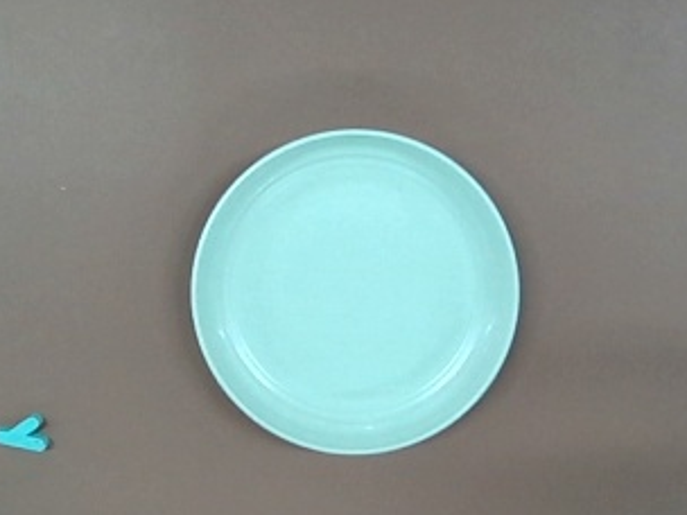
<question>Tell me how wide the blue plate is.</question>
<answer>198 millimetres</answer>
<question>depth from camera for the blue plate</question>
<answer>549 millimetres</answer>
